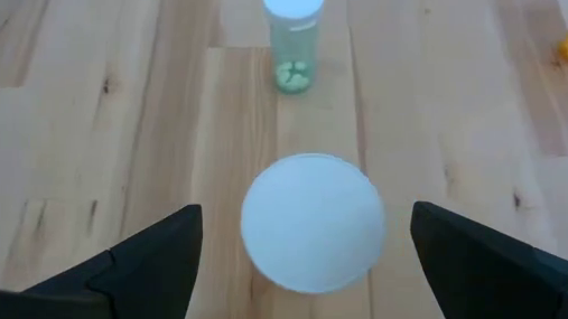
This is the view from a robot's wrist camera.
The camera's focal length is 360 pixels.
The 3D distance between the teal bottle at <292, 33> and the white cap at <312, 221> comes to 91 mm.
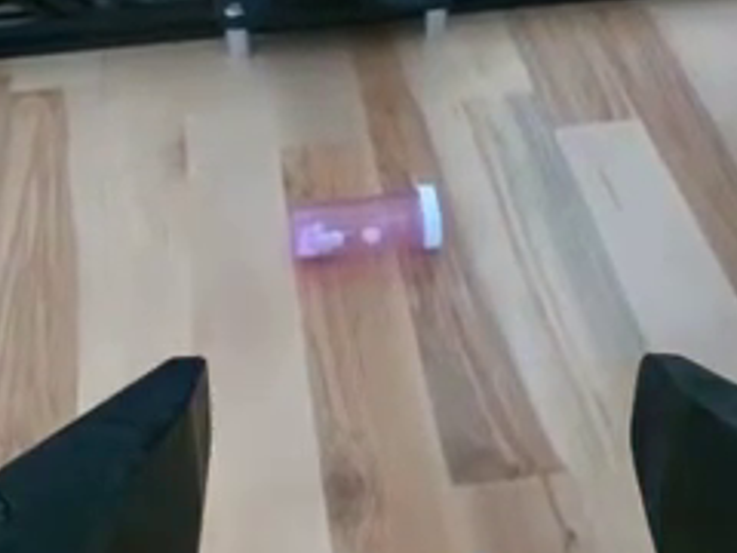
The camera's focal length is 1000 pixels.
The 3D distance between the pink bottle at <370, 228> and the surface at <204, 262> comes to 72 mm.
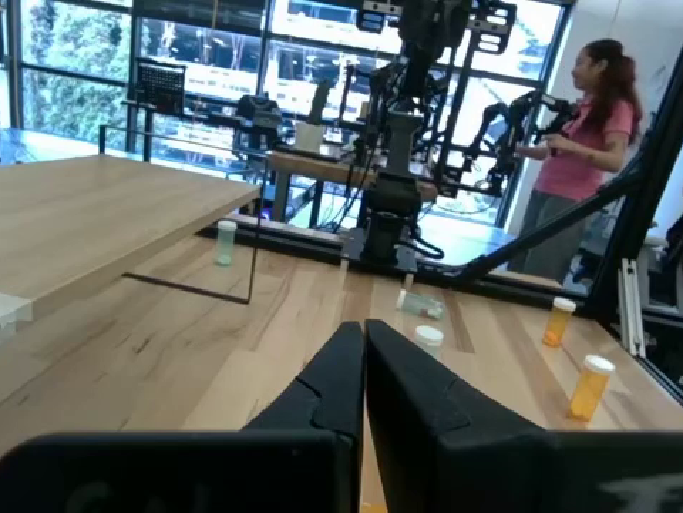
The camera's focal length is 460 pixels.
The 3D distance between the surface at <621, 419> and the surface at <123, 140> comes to 4429 mm.
